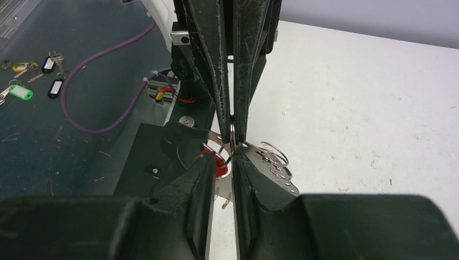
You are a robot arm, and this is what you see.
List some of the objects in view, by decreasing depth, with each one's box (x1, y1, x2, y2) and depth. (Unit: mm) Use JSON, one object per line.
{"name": "metal key", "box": [51, 54, 67, 74], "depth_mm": 512}
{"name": "black key tag", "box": [41, 51, 56, 74], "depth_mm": 502}
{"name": "metal key", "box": [14, 61, 38, 79], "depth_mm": 501}
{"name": "yellow key tag", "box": [12, 62, 38, 72], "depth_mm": 497}
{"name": "black key tag", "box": [48, 79, 64, 99], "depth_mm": 472}
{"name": "green key tag", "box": [9, 84, 33, 100], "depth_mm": 467}

